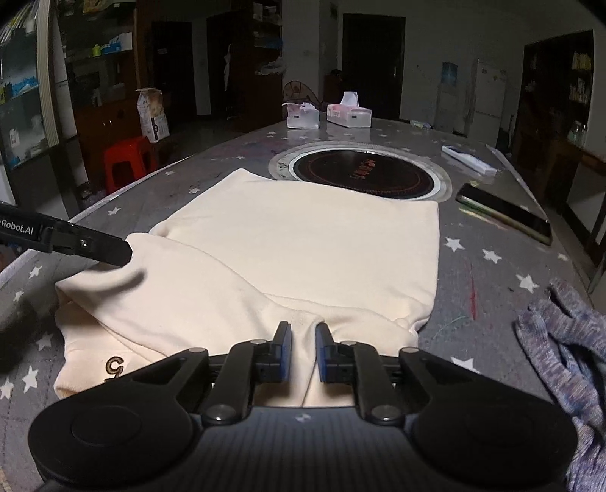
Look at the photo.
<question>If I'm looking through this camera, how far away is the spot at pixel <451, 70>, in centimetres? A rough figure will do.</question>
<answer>It's roughly 323cm from the lens.</answer>
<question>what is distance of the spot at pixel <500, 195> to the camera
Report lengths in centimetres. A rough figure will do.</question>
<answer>Approximately 40cm.</answer>
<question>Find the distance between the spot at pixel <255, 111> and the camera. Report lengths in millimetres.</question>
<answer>3482mm.</answer>
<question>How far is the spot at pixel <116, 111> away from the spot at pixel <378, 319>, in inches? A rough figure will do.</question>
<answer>94in or so.</answer>
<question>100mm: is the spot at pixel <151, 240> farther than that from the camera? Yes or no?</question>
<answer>Yes</answer>
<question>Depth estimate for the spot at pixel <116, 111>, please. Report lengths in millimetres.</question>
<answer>Its depth is about 1585mm.</answer>
